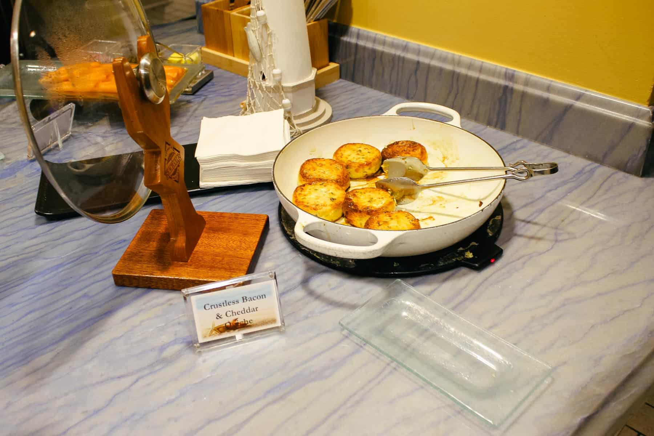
Tip to tip, the metal serving tongs measures about 23.9 cm.
Between the metal serving tongs and the glass serving tray at (447, 352), the one that comes first in depth is the glass serving tray.
Relative to the camera, the white ceramic pan sits at a depth of 93.8 cm.
